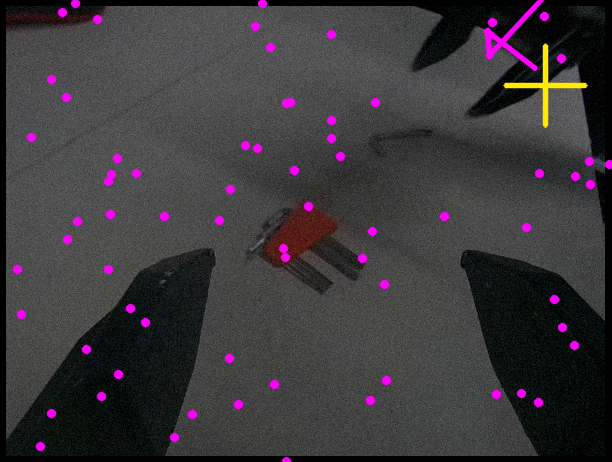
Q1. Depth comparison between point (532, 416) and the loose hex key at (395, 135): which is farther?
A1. The loose hex key at (395, 135) is deeper.

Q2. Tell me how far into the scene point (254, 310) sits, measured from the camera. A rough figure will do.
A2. Somewhere near 0.19 m.

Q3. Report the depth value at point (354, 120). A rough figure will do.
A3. I'd say 0.33 m.

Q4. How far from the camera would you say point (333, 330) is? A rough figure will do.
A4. I'd say 0.19 m.

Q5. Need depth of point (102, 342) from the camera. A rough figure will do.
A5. About 0.06 m from the camera.

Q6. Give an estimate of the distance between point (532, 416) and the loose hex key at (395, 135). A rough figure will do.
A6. I get 0.28 m.

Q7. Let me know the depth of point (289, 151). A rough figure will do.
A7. 0.28 m.

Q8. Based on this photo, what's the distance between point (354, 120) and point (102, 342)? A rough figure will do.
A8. Roughly 0.30 m.

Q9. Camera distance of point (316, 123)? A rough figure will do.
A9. I'd say 0.31 m.

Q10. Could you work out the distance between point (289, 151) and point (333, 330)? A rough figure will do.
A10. Best guess: 0.15 m.

